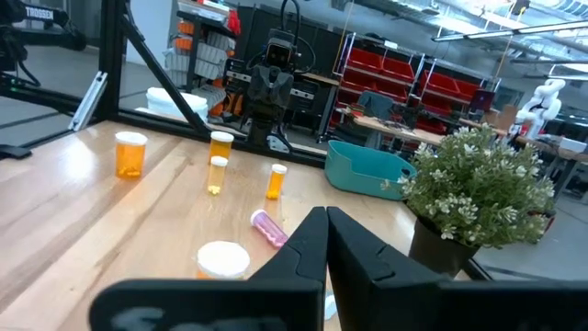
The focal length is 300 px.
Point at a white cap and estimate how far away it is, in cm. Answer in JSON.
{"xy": [223, 258], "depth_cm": 25.7}
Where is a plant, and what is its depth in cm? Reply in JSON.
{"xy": [476, 191], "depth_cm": 35.0}
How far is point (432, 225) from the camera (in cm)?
39.6
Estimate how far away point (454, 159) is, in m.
0.363
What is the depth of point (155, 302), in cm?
3.5
